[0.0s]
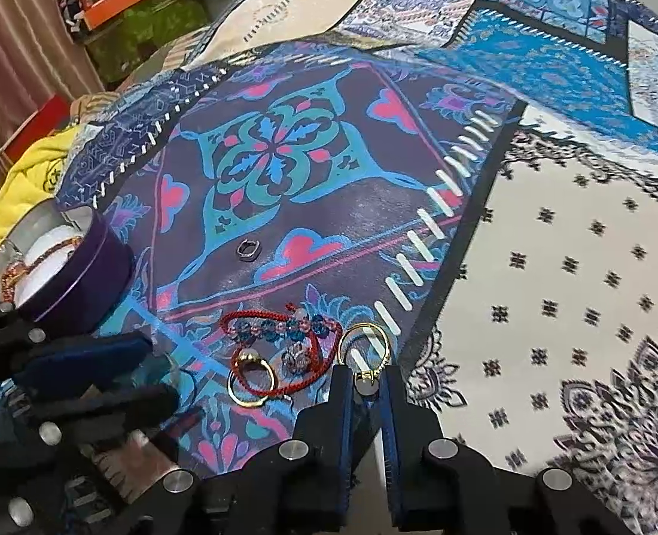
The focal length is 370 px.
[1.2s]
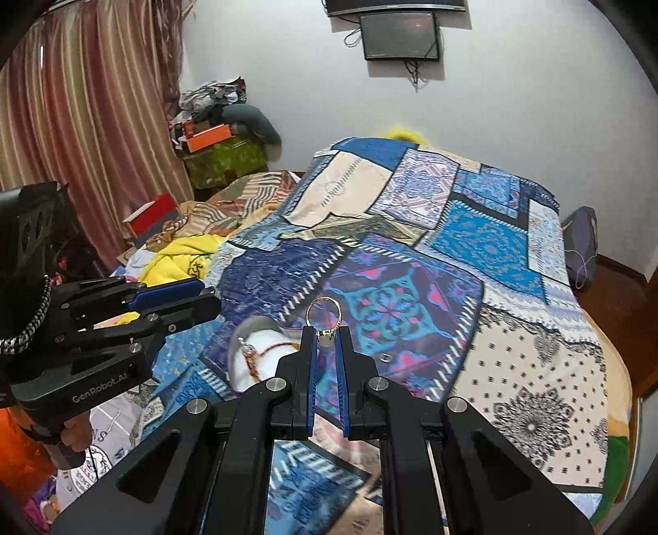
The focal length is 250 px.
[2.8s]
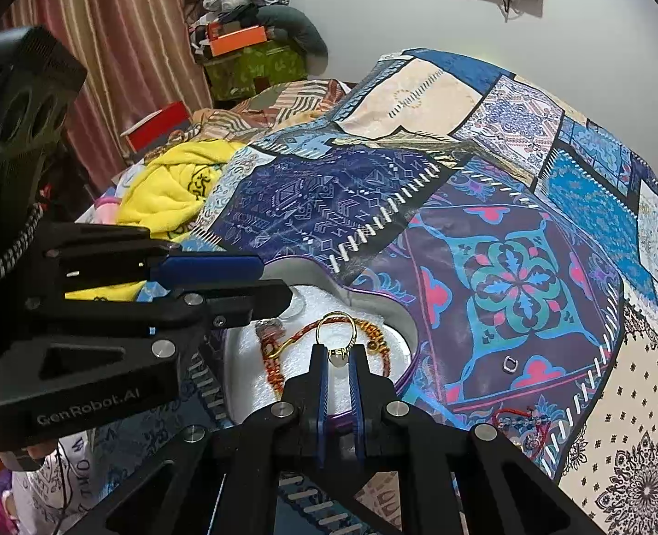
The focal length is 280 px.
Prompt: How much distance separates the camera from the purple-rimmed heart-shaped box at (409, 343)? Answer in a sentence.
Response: The purple-rimmed heart-shaped box at (409, 343) is at a depth of 13.0 cm.

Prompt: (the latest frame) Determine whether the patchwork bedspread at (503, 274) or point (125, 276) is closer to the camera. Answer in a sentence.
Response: Comparing the patchwork bedspread at (503, 274) and point (125, 276), the smaller distance from the camera belongs to point (125, 276).

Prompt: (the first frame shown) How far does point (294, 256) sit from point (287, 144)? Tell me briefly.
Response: Straight-line distance, point (287, 144) to point (294, 256): 6.3 cm.

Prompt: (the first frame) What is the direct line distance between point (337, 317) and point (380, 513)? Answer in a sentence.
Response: The Euclidean distance from point (337, 317) to point (380, 513) measures 7.3 cm.

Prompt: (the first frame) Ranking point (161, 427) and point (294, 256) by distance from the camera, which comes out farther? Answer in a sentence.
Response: Depth comparison of point (161, 427) and point (294, 256): the farther is point (294, 256).

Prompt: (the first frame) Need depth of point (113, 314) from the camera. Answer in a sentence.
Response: Seen from the camera, point (113, 314) lies at a depth of 15.4 cm.

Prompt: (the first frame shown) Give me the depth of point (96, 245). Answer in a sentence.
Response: Point (96, 245) has a depth from the camera of 14.3 cm.

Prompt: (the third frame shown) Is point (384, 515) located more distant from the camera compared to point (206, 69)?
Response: No

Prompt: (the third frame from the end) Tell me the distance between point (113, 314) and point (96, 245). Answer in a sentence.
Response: From point (113, 314) to point (96, 245) it is 3.3 cm.

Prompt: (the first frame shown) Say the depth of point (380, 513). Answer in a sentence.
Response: The scene depth at point (380, 513) is 9.4 cm.

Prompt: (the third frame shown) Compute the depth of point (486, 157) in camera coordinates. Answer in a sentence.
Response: Seen from the camera, point (486, 157) lies at a depth of 27.2 cm.

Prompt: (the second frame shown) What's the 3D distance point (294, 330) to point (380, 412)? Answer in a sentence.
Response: The 3D distance between point (294, 330) and point (380, 412) comes to 21.6 cm.

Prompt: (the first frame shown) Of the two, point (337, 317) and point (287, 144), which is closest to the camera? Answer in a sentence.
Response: Out of point (337, 317) and point (287, 144), closest to the camera is point (337, 317).

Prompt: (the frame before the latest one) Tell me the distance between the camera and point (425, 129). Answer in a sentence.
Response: Measured from the camera, point (425, 129) is 113.9 cm away.

